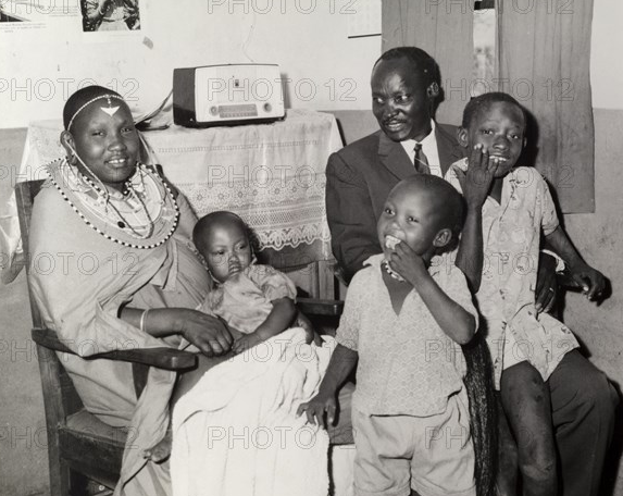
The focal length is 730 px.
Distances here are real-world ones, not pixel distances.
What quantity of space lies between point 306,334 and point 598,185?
4.56 feet

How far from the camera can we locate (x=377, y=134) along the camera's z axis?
2.84 meters

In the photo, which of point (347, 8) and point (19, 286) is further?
point (347, 8)

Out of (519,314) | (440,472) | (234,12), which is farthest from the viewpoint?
(234,12)

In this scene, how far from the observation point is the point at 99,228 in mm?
2454

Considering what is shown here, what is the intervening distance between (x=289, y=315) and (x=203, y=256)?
39 cm

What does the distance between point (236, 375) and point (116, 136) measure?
2.94 feet

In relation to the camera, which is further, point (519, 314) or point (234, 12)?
point (234, 12)

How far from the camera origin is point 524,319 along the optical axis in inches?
96.2

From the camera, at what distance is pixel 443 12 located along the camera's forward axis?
3.15m

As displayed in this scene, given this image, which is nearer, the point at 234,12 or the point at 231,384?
the point at 231,384

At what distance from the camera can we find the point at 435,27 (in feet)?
10.4

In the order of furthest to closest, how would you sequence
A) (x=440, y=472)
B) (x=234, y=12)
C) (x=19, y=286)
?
(x=234, y=12) → (x=19, y=286) → (x=440, y=472)

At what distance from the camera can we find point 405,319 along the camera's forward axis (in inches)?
81.8

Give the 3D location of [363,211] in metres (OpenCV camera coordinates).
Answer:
(0.19, -0.14, 2.72)

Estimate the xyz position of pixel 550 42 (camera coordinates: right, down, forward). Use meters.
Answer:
(0.93, -0.79, 2.84)

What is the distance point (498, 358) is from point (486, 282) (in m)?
0.25

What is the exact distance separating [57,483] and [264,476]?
857 mm

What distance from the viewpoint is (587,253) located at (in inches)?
119

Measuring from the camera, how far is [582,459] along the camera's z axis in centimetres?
255

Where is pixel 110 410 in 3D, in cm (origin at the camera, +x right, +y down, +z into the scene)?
(-68, 55, 246)

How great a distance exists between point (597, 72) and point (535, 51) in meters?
0.27

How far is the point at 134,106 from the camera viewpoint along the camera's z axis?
363 cm
